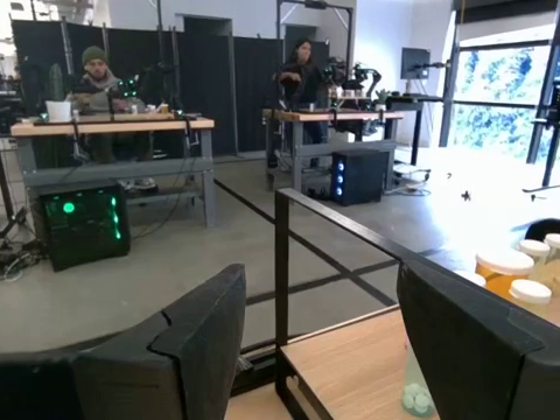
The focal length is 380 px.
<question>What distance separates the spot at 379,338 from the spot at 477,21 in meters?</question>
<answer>4.97 meters</answer>
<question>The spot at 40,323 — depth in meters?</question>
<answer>1.76 meters</answer>
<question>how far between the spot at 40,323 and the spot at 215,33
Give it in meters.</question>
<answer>3.06 meters</answer>
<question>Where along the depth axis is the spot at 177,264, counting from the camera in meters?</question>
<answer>2.34 meters</answer>
